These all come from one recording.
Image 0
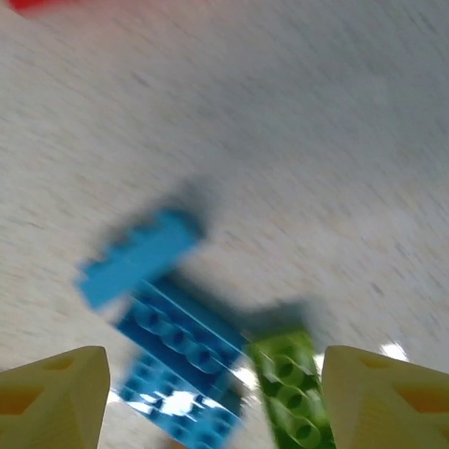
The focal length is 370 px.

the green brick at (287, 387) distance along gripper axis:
0.057 m
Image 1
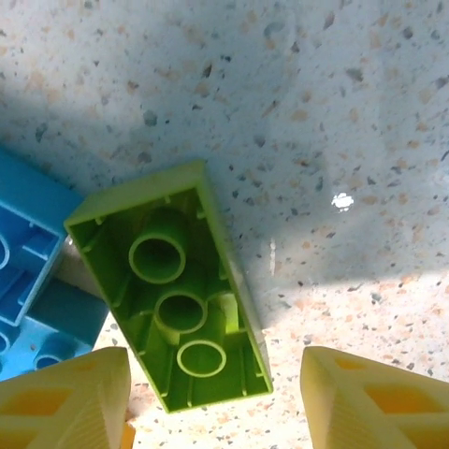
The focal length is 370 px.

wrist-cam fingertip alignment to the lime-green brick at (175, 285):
0.010 m left; 0.020 m up
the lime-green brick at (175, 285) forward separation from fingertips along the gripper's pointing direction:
0.005 m
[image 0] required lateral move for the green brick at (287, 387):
right
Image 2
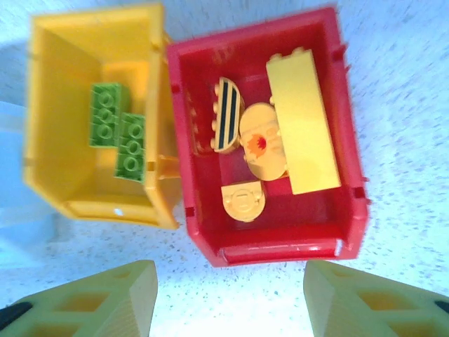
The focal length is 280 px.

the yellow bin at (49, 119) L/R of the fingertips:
left
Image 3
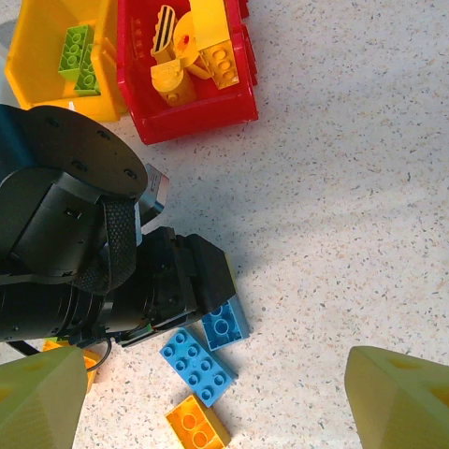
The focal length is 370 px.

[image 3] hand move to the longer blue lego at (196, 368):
0.013 m left; 0.173 m down; 0.159 m forward
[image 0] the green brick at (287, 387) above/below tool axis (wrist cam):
0.076 m down
